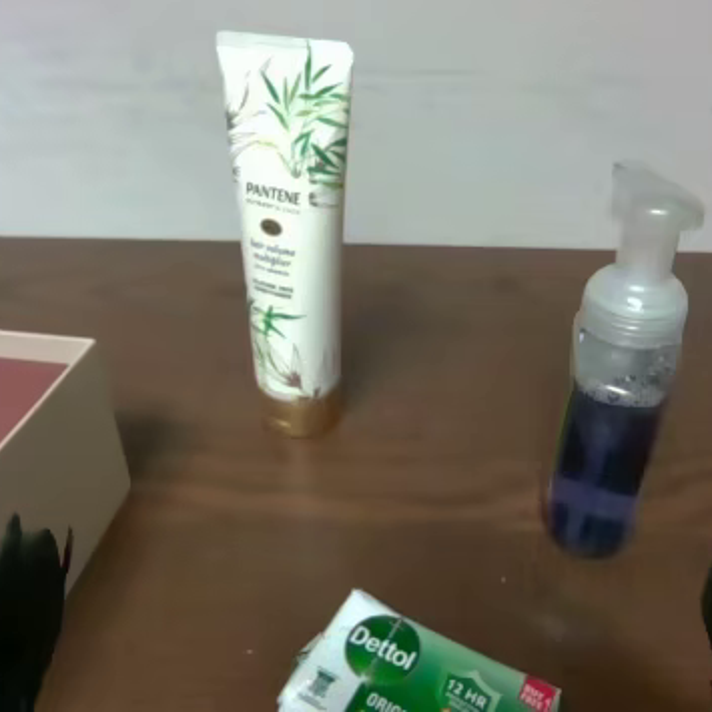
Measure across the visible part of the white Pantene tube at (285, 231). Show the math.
True size ≈ 20.7 cm
Edges: (285, 37), (285, 432)
Apparent size = 432 − 37 = 395 px
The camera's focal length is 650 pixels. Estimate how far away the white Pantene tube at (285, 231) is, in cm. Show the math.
Depth = focal length × true size / apparent size = 650 × 20.7 / 395 = 34.1 cm
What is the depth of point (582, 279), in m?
0.557
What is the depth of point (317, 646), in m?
0.235
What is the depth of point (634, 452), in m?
0.272
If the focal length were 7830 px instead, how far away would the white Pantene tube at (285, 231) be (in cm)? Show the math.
Depth = focal length × true size / apparent size = 7830 × 20.7 / 395 = 410.3 cm
